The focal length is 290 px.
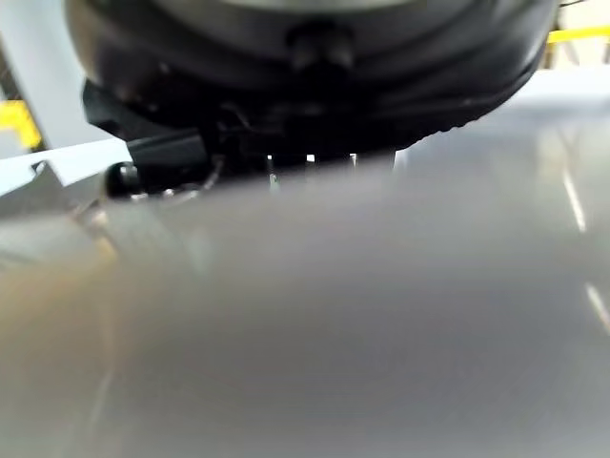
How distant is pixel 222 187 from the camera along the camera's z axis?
4.06 inches

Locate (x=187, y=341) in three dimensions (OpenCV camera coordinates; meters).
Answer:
(-0.029, 0.025, 0.071)

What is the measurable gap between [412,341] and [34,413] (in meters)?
0.084

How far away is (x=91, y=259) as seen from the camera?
10.2cm

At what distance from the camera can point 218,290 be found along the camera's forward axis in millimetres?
81

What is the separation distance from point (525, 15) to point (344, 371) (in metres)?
0.067

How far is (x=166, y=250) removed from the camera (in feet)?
0.323

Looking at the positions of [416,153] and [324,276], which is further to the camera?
[416,153]

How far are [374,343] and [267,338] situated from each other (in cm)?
2.5

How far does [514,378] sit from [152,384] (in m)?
0.074

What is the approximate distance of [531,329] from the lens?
6.0 cm

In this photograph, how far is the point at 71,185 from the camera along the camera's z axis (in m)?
0.175

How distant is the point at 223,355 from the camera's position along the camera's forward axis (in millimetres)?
66

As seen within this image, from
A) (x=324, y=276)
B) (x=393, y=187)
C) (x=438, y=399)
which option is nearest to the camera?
(x=438, y=399)

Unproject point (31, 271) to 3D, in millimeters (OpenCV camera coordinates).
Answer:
(-97, 11, 102)

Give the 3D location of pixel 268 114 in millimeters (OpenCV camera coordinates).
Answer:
(-6, -23, 51)

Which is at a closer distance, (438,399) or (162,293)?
(438,399)

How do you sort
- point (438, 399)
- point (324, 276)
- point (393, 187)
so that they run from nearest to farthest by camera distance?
point (438, 399) → point (324, 276) → point (393, 187)

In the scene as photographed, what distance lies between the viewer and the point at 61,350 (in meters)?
0.076

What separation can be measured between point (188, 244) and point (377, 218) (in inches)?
2.59

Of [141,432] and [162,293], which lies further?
[162,293]

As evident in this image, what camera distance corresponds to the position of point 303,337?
0.068 metres
